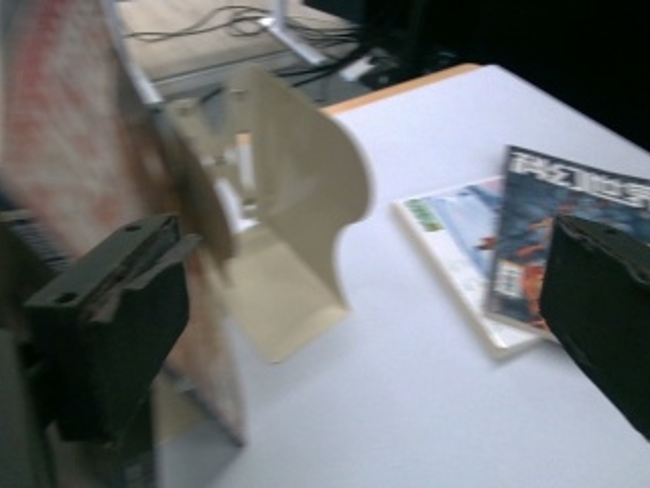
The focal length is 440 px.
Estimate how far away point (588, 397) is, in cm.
35.6
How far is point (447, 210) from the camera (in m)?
0.463
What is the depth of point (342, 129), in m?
0.279
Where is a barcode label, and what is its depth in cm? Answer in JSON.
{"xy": [508, 275], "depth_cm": 40.2}
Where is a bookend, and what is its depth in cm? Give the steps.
Position in the image: (299, 186)
Edge pixels: (248, 68), (320, 333)
Size in the image = sqrt((320 - 248)**2 + (333 - 68)**2) = 275 px
Physical size ~ 21.9 cm
Depth = focal length * physical size / size in the image = 440 * 21.9 / 275 = 35.0 cm
